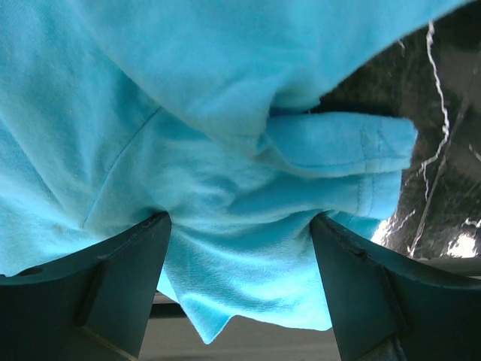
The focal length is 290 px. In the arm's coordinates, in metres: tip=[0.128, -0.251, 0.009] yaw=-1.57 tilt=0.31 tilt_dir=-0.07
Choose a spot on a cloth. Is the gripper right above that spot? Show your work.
Cloth: at (144, 107)
Going straight down, the gripper lands at: (237, 221)
Offset right in the picture ≈ -0.038 m
Offset up in the picture ≈ 0.059 m
Picture right, in the arm's axes = (cos(yaw), sin(yaw)) = (cos(-1.57), sin(-1.57)) = (0.001, -1.000)
Picture up, in the arm's axes = (-sin(yaw), cos(yaw)) = (1.000, 0.001)
Move = offset right × picture right + offset up × picture up = -0.038 × (0.001, -1.000) + 0.059 × (1.000, 0.001) = (0.059, 0.038) m
Goal = tip + move = (0.128, -0.251) + (0.059, 0.038) = (0.187, -0.213) m
Length of the move = √(0.059² + 0.038²) = 0.070 m
Lined up (within 0.02 m)? 0.070 ≥ 0.02, so no
